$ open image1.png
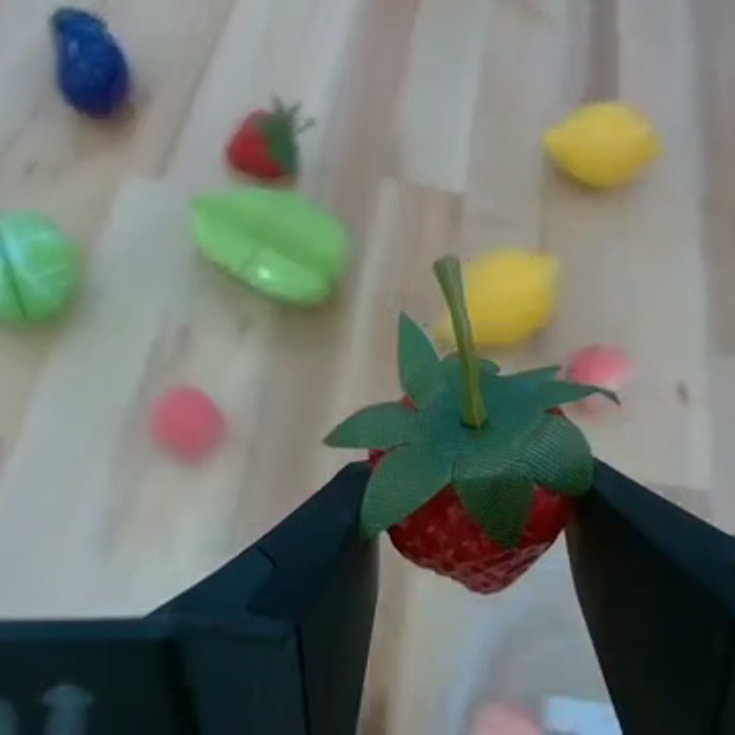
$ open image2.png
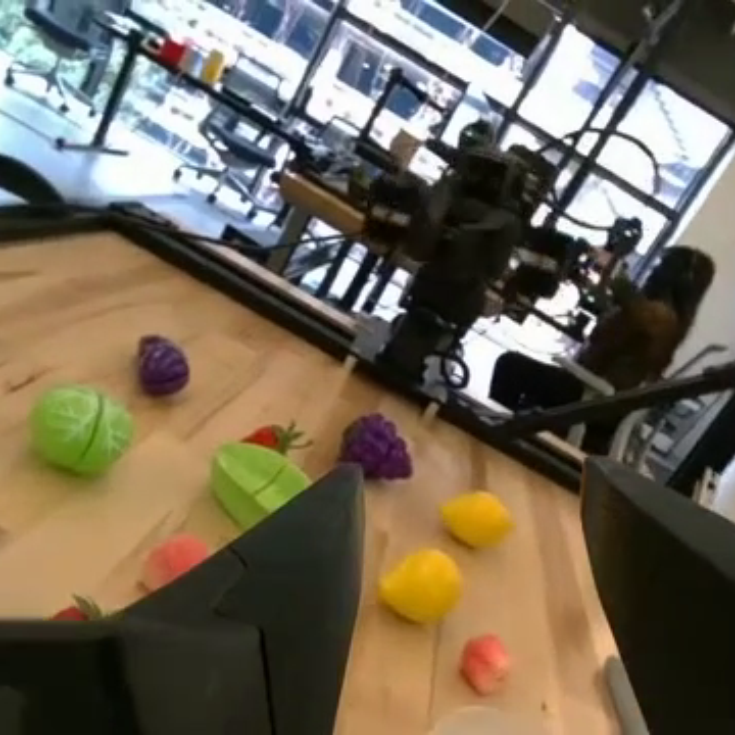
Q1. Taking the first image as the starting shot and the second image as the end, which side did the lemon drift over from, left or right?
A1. Right

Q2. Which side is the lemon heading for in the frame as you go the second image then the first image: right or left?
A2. Right

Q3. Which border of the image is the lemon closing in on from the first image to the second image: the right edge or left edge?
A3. Left edge

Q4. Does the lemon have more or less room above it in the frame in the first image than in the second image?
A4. Less

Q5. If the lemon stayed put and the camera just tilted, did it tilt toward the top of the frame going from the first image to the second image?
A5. Yes

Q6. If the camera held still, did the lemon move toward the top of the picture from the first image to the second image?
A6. No

